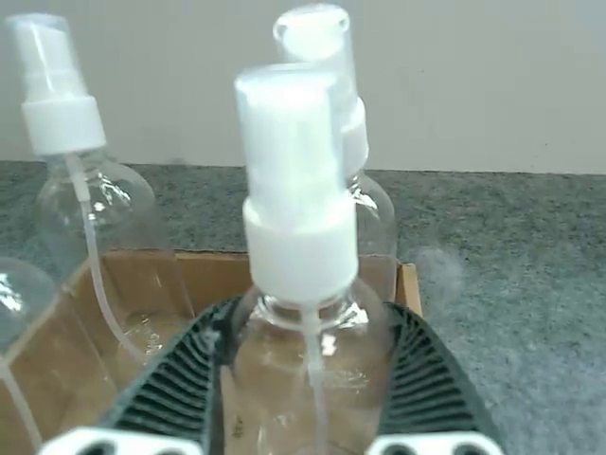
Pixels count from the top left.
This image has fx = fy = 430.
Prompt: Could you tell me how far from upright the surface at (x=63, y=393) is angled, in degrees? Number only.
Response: 7

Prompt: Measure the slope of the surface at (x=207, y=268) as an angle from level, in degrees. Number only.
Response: 79

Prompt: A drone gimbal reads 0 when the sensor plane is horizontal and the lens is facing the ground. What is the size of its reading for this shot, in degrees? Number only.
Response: 54

